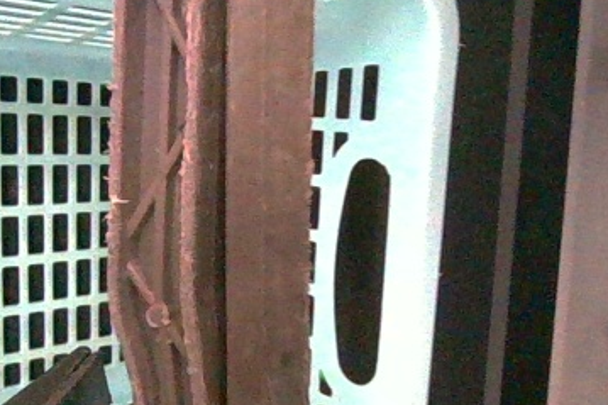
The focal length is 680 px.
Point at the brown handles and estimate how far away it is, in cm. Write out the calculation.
Position in the image: (217, 253)
Endpoints: (108, 261), (306, 264)
Span in pixels = sqrt((306 - 108)^2 + (264 - 261)^2) = 198 px
Physical span: about 2.8 cm
Distance = focal length * physical span / span in pixels = 680 * 2.8 / 198 = 9.6 cm
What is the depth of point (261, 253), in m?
0.094
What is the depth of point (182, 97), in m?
0.090
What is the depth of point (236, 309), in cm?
9.3
